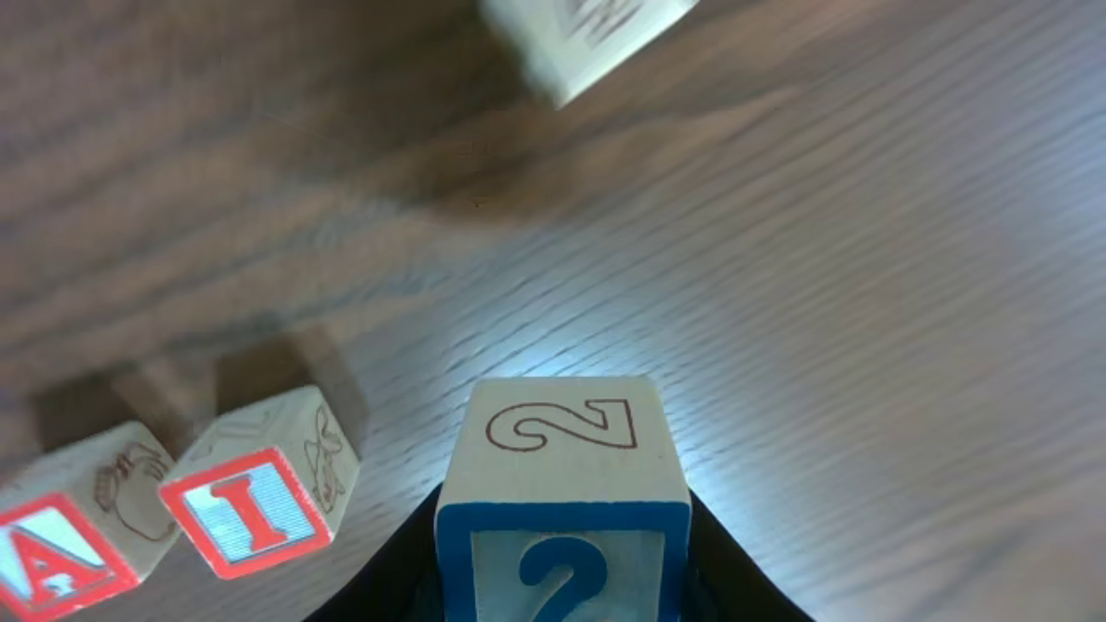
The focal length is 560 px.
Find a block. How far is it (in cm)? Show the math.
Pixel: (562, 520)
Edges: (439, 500), (688, 500)
Size in the image = 688 − 439 = 249 px
True size ≈ 3.0 cm
Distance from the camera = focal length × true size ÷ size in the image = 560 × 3.0 ÷ 249 = 6.7 cm
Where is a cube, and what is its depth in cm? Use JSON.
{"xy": [90, 533], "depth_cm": 12.7}
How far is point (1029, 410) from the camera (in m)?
0.18
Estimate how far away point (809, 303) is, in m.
0.16
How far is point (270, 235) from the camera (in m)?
0.14
